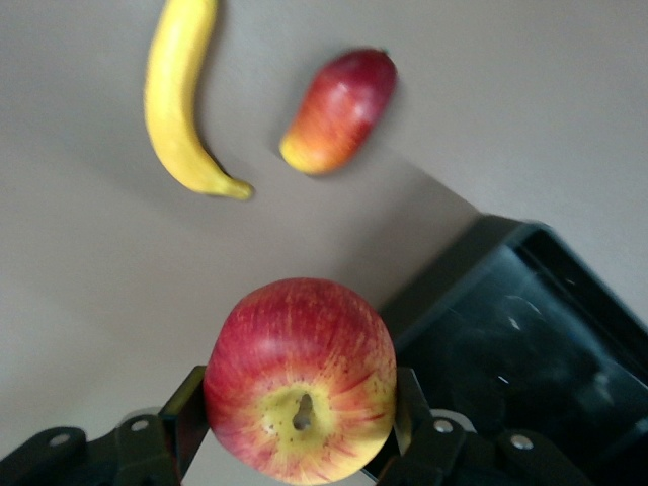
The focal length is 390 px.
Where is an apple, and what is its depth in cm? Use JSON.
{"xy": [300, 382], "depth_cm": 13.0}
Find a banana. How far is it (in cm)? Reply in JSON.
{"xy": [185, 25], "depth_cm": 32.4}
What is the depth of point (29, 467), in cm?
9.2
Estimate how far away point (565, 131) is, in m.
0.370
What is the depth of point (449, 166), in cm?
38.2
